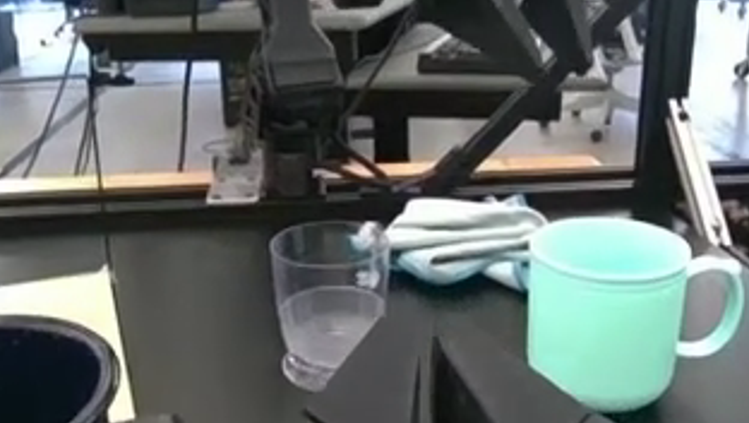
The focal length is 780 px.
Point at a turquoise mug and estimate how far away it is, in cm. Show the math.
Position in the image: (589, 347)
Opposite edges: (636, 222), (636, 409)
Size in the image = 409 − 222 = 187 px
Actual size ≈ 10.7 cm
Distance from the camera = focal length × actual size / size in the image = 780 × 10.7 / 187 = 44.6 cm
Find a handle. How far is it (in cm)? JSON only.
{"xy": [699, 347], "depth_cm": 47.0}
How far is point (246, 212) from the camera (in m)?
0.73
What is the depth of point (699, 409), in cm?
44.5
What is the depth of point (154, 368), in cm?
49.9
